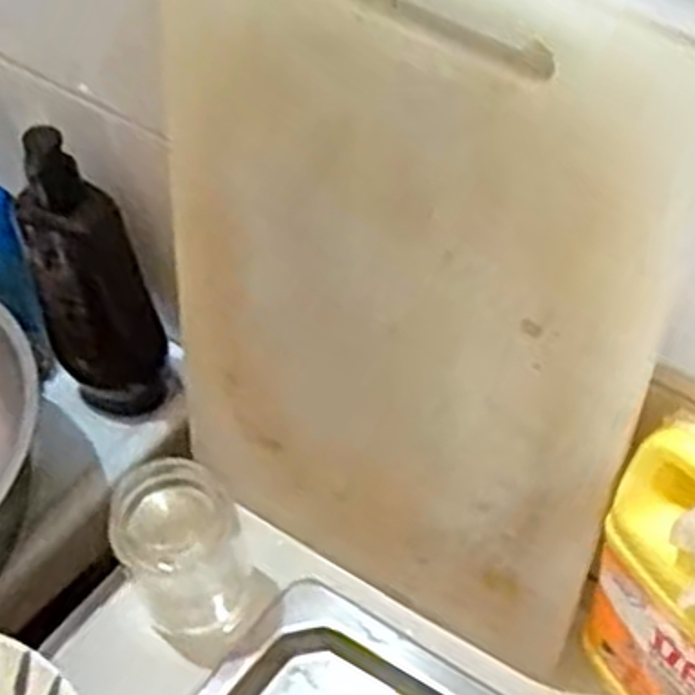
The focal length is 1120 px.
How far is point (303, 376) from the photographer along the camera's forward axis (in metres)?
0.660

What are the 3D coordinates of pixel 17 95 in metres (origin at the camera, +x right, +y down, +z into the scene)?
(-0.212, -0.162, 0.799)

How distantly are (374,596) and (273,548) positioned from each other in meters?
0.073

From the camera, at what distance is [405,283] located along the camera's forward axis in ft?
1.856

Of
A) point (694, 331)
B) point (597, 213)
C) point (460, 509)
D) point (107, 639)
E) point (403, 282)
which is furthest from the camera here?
point (107, 639)

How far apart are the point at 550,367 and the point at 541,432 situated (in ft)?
0.135

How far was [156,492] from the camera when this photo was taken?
660 millimetres

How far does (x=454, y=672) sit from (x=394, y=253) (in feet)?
0.899

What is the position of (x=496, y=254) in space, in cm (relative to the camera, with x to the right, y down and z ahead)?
(6.8, -4.1, 50.8)

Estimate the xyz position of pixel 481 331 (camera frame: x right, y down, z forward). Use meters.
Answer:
(0.066, -0.008, 0.546)

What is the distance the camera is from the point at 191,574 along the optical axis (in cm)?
66.1

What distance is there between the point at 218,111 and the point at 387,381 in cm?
16.4

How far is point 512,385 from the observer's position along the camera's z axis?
1.799 feet

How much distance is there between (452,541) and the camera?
645 mm

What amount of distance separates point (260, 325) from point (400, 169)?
6.48 inches

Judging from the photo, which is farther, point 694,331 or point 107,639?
point 107,639

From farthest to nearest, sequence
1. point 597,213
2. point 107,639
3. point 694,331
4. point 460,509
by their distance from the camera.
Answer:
point 107,639
point 460,509
point 694,331
point 597,213

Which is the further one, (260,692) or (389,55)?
(260,692)

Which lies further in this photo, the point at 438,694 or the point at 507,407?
the point at 438,694

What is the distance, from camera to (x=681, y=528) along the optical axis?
484 mm

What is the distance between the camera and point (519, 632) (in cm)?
63.6

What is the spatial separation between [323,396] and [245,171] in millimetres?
143

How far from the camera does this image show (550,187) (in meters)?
0.466
